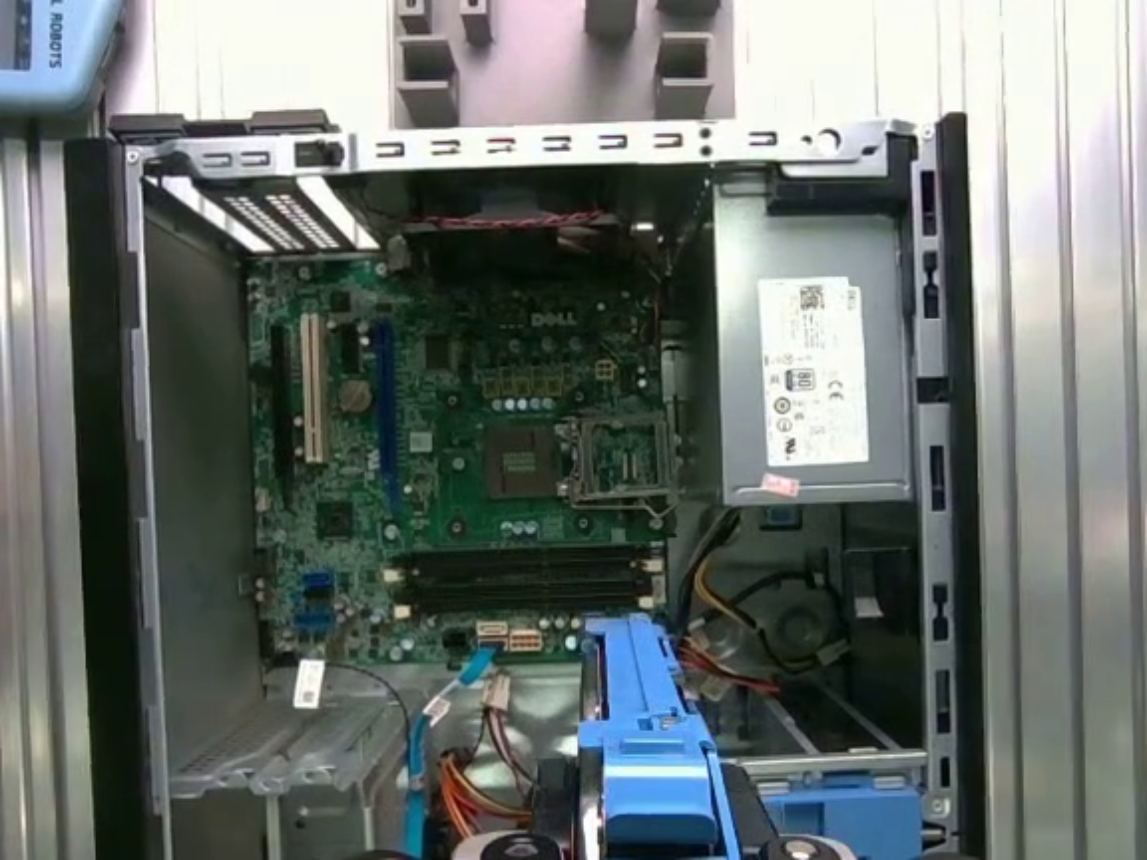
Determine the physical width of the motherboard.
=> about 9.7 inches
